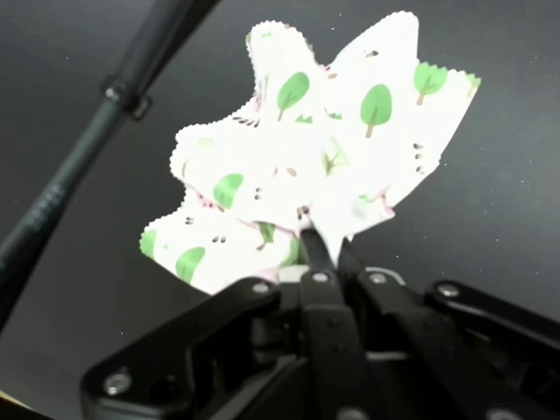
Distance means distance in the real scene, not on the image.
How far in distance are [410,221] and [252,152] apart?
276mm

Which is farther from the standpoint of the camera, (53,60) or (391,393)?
(53,60)

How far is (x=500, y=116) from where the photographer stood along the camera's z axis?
40.2cm

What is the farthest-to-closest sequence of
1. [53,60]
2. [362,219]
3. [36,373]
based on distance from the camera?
[36,373], [53,60], [362,219]

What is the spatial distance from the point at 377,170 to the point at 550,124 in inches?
12.28

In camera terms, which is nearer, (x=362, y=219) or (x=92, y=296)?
(x=362, y=219)

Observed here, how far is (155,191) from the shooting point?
0.41 metres

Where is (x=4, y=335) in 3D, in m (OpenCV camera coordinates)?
(-0.288, 0.132, 0.429)

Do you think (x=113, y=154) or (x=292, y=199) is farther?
(x=113, y=154)

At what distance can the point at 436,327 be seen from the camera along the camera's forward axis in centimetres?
10.0

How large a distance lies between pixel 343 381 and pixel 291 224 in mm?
95

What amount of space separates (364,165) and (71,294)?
1.197 feet

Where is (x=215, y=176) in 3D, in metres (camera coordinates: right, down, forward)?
(-0.027, -0.014, 0.178)

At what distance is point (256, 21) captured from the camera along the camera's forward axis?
1.260 ft

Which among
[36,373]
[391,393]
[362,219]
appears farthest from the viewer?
[36,373]

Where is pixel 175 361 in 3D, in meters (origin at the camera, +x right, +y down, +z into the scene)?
(-0.022, 0.032, 0.090)

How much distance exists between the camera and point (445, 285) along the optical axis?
5.04 inches

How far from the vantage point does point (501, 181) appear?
0.41m

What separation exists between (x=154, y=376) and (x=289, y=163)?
0.354 feet

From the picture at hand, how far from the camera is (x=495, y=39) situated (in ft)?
1.28

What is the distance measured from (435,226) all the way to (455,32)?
0.569ft

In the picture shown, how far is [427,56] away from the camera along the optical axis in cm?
39.2

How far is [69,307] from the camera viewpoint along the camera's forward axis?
1.392 feet
